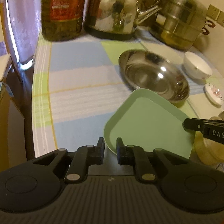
[request] how far the checked tablecloth @ (79, 86) from the green square plate @ (147, 124)
Answer in inches. Leave out the unit.
[reply] 6.7
[request] What is the depth value of the cream bowl @ (212, 152) in inches? Leave out the unit.
[reply] 7.7
[request] What depth does the camera see the green square plate @ (147, 124) at in inches? Leave out the unit.
[reply] 7.9
[request] Estimate the distance between the camera and the steel basin @ (154, 76). Answer in inches. Leave out the unit.
[reply] 13.6
[request] In terms of depth, which comes first from the camera: point (166, 164) or the checked tablecloth @ (79, 86)?
[reply] point (166, 164)
[request] Need the closer of point (67, 12) and the flowered saucer @ (215, 94) to the camera.
[reply] point (67, 12)
[request] Measured from the camera, is point (126, 22) farther than point (137, 209)?
[reply] yes
[request] I'd like to know the distance between the cream bowl @ (212, 152) and the flowered saucer @ (215, 94). Answer in inches. Leave out the unit.
[reply] 11.7
